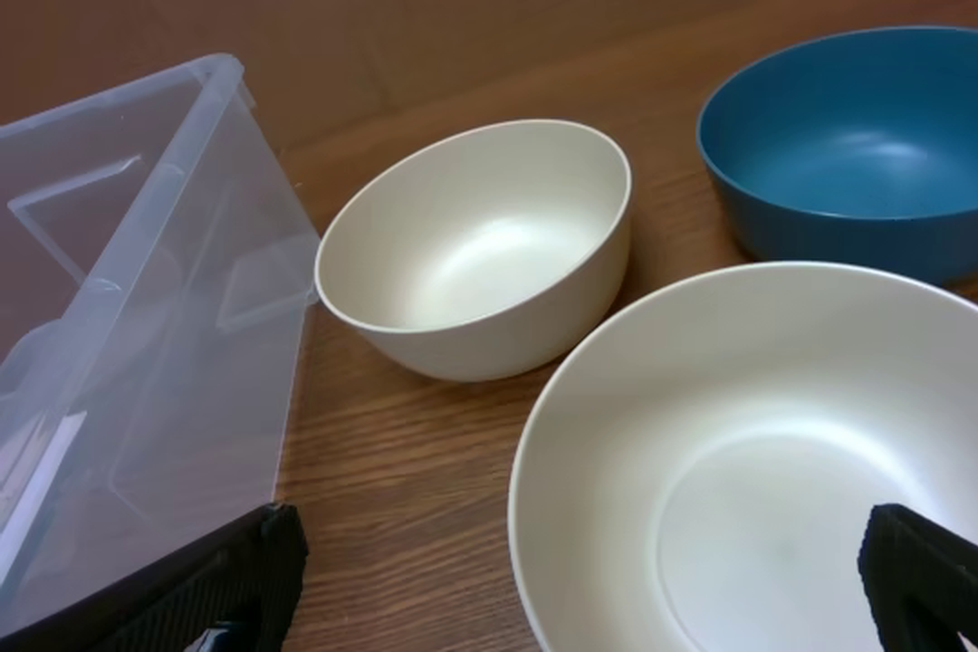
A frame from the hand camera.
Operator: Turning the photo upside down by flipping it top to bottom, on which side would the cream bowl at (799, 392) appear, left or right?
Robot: Right.
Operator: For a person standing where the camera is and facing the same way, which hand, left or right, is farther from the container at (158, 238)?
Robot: Right.
